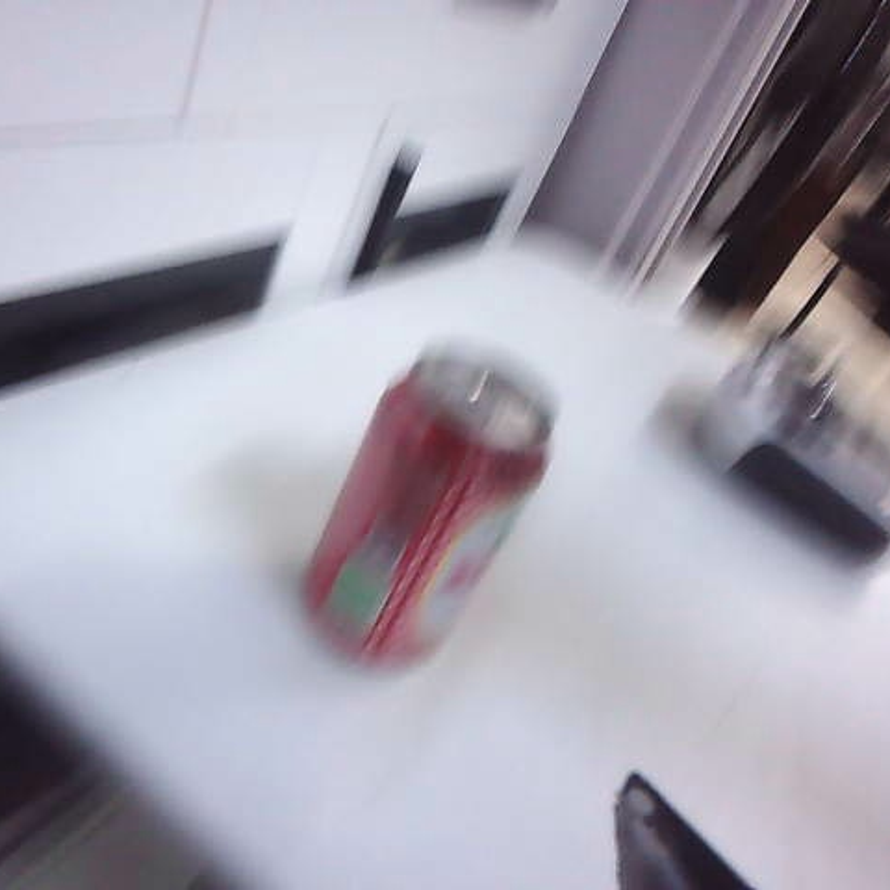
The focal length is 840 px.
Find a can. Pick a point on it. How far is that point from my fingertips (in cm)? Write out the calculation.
Where the fingertips would meet: at (280, 784), depth ≈ 9.5 cm
Can: at (451, 458), depth ≈ 27.4 cm
Ahead = object depth - fingertip depth = 27.4 - 9.5 = 17.9 cm
Right of the fingertips ≈ 3.8 cm
Down from the fingertips ≈ -3.4 cm
Straight-line distance = sqrt(ahead^2 + right^2 + down^2) = sqrt(17.9^2 + 3.8^2 + (-3.4)^2) = 18.6 cm
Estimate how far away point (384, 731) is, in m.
0.308
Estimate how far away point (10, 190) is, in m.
0.337
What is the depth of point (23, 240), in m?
0.357
